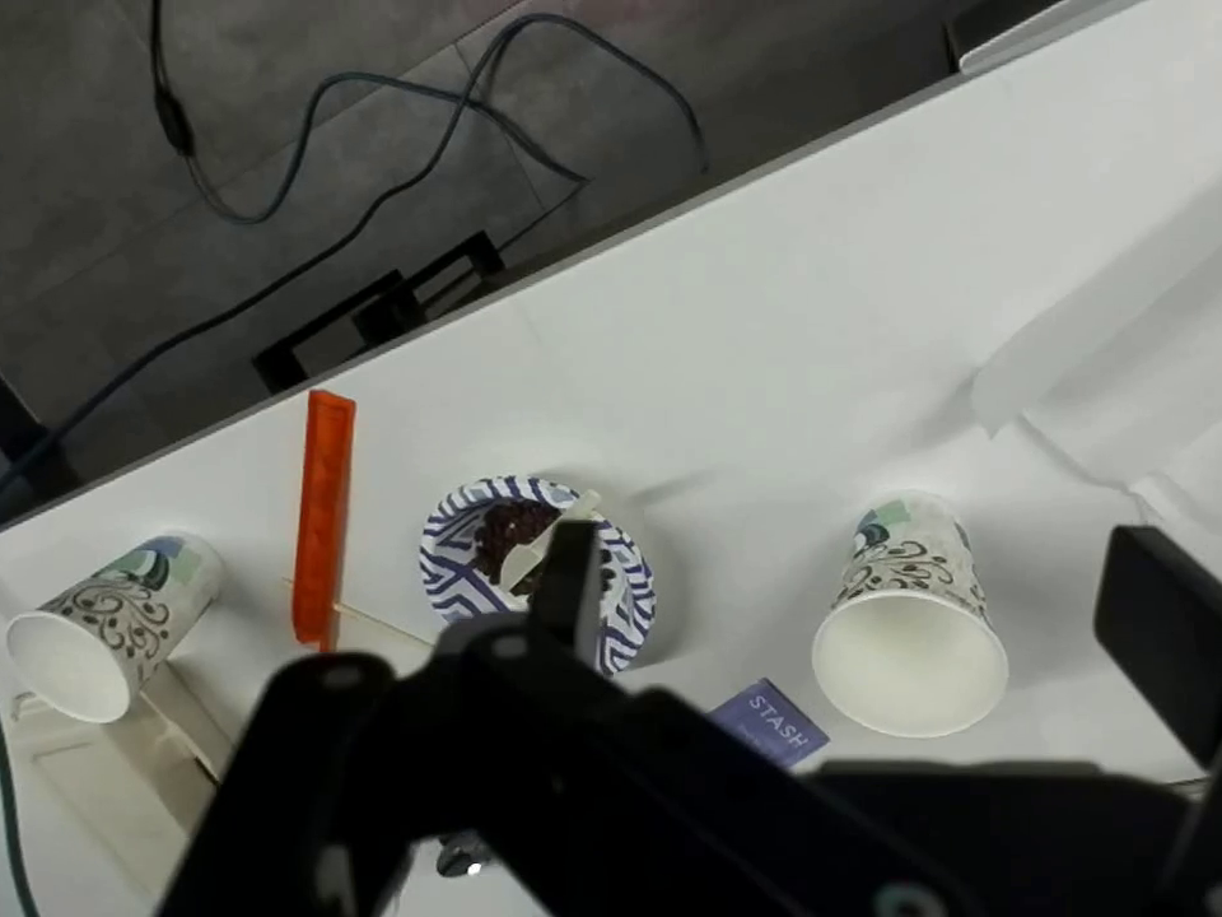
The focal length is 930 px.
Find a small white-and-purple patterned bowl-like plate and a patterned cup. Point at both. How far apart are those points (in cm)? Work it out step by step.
Small white-and-purple patterned bowl-like plate: pixel (463, 596), depth ≈ 59.7 cm
Patterned cup: pixel (89, 645), depth ≈ 56.9 cm
Offset in the image plane ≈ 22.3 cm
Depth offset = 59.7 - 56.9 = 2.8 cm
Total distance = √(offset in the image plane² + depth offset²) = √(22.3² + 2.8²) = 22.5 cm
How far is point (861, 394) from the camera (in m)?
0.492
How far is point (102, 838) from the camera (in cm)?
75.1
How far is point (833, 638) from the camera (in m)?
0.443
